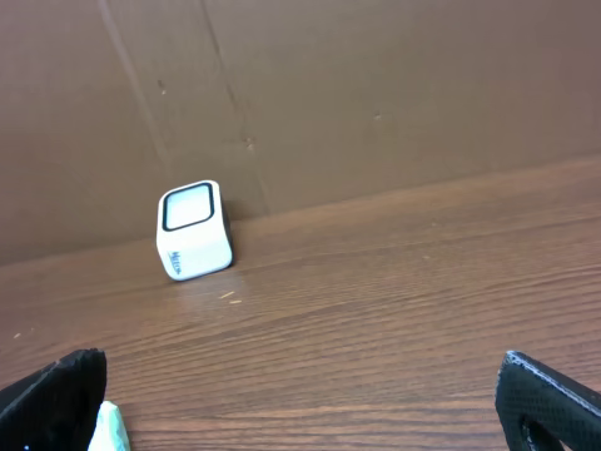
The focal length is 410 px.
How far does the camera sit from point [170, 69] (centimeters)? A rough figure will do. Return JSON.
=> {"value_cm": 57}
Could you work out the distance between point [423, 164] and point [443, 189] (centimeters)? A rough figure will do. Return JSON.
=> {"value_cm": 5}
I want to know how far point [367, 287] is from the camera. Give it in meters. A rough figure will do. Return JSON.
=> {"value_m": 0.43}
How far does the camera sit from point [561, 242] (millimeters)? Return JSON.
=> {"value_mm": 411}
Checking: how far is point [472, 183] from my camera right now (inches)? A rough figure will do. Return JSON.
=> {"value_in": 23}
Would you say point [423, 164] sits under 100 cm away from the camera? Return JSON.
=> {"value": true}
